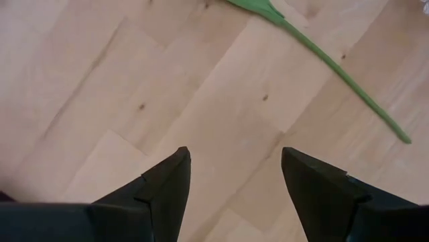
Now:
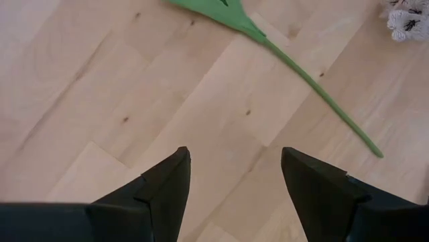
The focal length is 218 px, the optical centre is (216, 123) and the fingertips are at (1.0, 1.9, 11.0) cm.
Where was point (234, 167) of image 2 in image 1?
[250, 154]
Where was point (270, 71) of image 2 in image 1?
[288, 54]
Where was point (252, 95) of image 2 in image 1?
[269, 79]
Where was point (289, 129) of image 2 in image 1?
[309, 114]
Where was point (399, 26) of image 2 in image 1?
out of view
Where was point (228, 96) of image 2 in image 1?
[244, 81]
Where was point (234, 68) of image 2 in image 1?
[250, 52]
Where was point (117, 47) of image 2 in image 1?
[132, 34]
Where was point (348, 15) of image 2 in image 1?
out of view
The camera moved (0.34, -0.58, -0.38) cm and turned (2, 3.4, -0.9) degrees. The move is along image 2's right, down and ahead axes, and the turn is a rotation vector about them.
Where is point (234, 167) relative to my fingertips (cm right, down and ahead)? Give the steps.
In image 1: (250, 154)
Lens distortion: small
Corrected for the turn = (250, 154) rotated by (-2, -3.4, 0.9) degrees = (236, 162)
Disparity in y = 162 - 167 = -5 px, too small to triangulate
Estimated depth ≈ 21.4 cm
Right of the camera = (x - centre x) · depth / focal length = (234 - 216) · 21.4 / 218 = 1.8 cm
Down from the camera = (y - centre y) · depth / focal length = (167 - 123) · 21.4 / 218 = 4.3 cm
Offset = (right, down, depth) - fingertips = (1.8, 4.3, 21.4) - (1.0, 1.9, 11.0) = (0.8, 2.4, 10.4) cm
Is that point where the fingertips would close? no
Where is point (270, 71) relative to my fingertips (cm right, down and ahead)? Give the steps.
In image 1: (288, 54)
Lens distortion: small
Corrected for the turn = (288, 54) rotated by (-2, -3.4, 0.9) degrees = (274, 64)
Disparity in y = 64 - 71 = -7 px, too small to triangulate
Estimated depth ≈ 21.3 cm
Right of the camera = (x - centre x) · depth / focal length = (270 - 216) · 21.3 / 218 = 5.3 cm
Down from the camera = (y - centre y) · depth / focal length = (71 - 123) · 21.3 / 218 = -5.1 cm
Offset = (right, down, depth) - fingertips = (5.3, -5.1, 21.3) - (1.0, 1.9, 11.0) = (4.3, -7.0, 10.3) cm
Is that point where the fingertips would close? no
